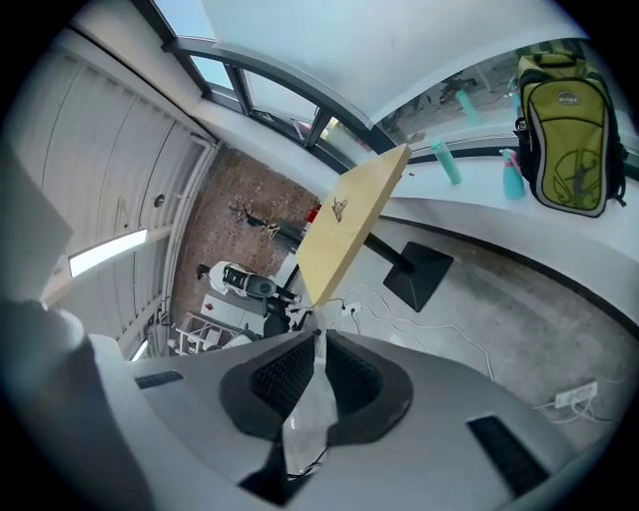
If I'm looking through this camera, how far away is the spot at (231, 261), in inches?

approximately 121.6 in

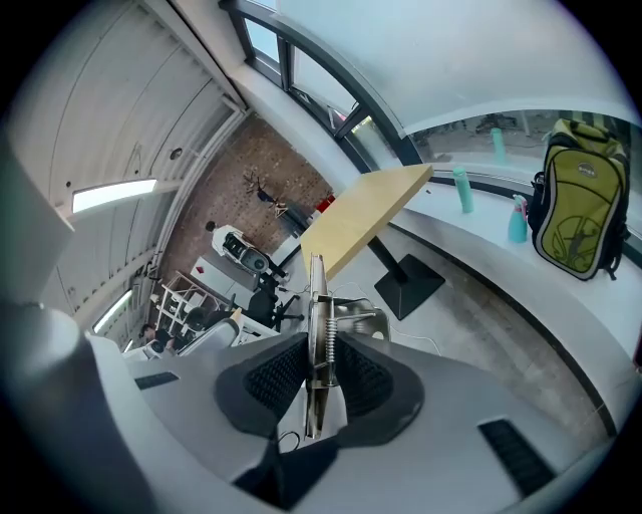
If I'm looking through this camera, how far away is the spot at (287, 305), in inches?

approximately 75.7 in

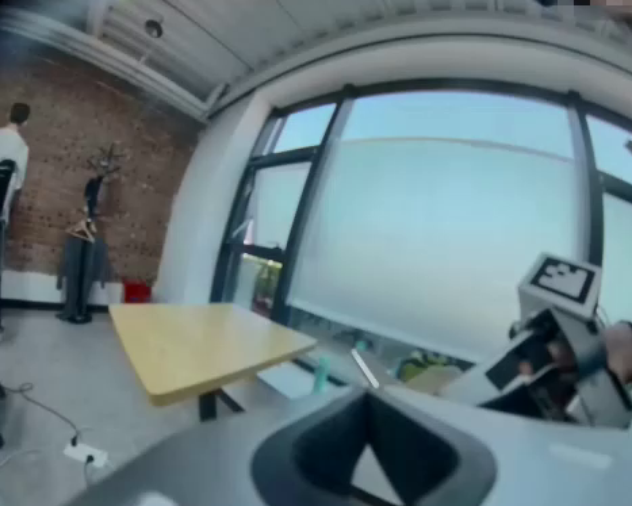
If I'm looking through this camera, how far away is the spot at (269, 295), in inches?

approximately 74.5 in

